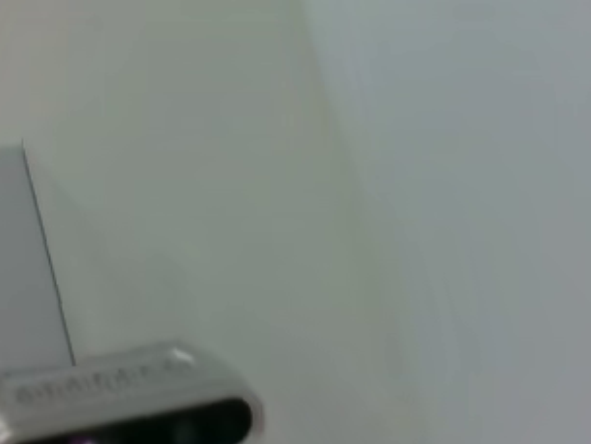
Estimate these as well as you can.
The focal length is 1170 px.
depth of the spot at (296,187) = 114.3 centimetres
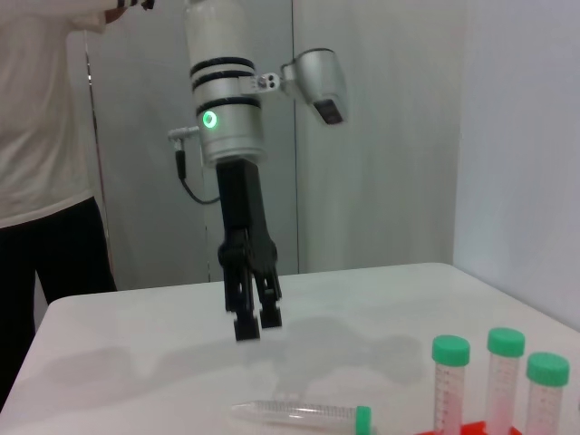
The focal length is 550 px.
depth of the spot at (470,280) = 82.1 centimetres
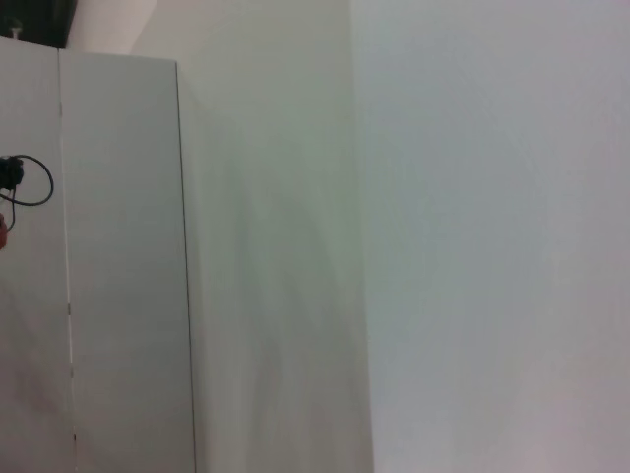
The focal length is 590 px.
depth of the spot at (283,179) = 115.7 centimetres
